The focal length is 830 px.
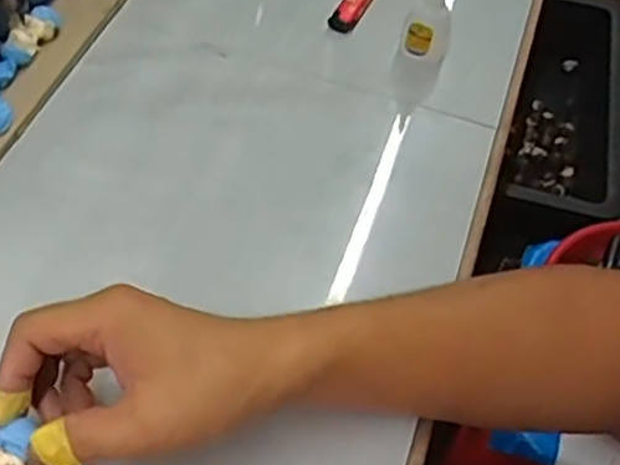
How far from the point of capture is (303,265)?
0.529 meters

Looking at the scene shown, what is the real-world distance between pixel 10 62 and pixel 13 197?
0.106m

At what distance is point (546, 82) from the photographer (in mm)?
1266

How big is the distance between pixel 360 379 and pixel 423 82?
0.963 ft

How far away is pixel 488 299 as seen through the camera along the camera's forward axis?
1.515 ft

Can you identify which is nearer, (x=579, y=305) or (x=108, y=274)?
(x=579, y=305)

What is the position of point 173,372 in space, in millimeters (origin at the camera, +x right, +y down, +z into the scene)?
(-63, 63, 378)

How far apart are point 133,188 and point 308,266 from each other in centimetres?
13.2

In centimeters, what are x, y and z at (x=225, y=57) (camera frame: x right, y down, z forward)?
(-6.6, -13.5, 63.0)

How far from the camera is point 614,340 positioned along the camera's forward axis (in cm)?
45.1

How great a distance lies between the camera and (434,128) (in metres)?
0.595

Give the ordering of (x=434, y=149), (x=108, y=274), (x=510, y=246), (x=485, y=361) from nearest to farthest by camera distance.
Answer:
(x=485, y=361) < (x=108, y=274) < (x=434, y=149) < (x=510, y=246)

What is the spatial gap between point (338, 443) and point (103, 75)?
322 mm

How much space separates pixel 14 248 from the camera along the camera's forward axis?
0.515 metres

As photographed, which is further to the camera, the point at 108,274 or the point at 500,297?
the point at 108,274

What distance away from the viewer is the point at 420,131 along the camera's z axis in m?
0.584

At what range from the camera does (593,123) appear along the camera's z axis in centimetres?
120.1

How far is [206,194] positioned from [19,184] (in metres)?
0.126

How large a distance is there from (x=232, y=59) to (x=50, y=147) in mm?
156

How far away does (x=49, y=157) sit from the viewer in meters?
0.561

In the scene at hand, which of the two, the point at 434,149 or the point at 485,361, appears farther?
the point at 434,149

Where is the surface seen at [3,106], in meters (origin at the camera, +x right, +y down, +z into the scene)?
(-0.209, -0.086, 0.546)

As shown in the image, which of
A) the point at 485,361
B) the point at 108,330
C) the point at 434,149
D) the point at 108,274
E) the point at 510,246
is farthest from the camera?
the point at 510,246
